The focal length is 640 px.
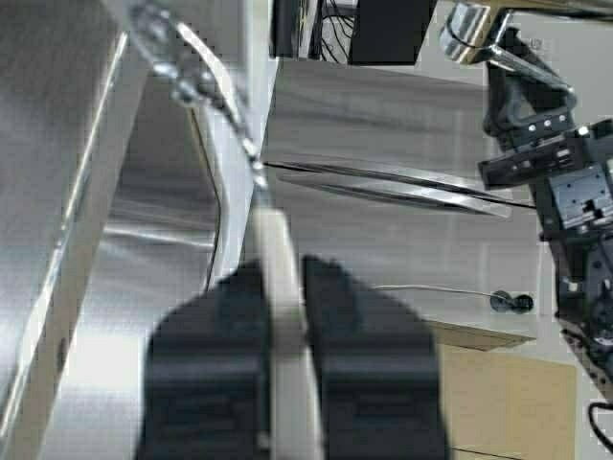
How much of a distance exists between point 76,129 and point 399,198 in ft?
4.407

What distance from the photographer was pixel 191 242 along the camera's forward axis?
0.591 meters

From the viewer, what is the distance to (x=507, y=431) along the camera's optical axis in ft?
5.201

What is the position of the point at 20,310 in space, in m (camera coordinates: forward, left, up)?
(0.251, 0.113, -0.024)

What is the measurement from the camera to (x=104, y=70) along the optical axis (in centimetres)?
28.7

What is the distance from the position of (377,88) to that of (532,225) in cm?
55.2

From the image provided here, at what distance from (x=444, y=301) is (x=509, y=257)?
7.45 inches

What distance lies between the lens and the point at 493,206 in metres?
1.544

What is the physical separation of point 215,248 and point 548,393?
4.243 feet

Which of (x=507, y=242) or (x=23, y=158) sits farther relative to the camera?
(x=507, y=242)

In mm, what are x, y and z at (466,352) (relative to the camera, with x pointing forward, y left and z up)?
(1677, -420, -273)

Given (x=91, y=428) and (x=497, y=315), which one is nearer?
(x=91, y=428)

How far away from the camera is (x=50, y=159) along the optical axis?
271mm

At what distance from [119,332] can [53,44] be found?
367 millimetres

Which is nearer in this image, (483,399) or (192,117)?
(192,117)

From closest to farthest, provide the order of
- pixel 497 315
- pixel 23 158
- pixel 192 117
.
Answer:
pixel 23 158, pixel 192 117, pixel 497 315

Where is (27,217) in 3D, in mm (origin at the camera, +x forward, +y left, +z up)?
(262, 115, 13)

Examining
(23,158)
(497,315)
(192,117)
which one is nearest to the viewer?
(23,158)

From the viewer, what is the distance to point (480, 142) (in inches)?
64.31

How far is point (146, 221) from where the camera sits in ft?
1.926

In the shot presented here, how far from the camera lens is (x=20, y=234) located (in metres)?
0.260

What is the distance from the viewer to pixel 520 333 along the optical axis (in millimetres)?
1463

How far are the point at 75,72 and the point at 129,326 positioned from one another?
0.363m
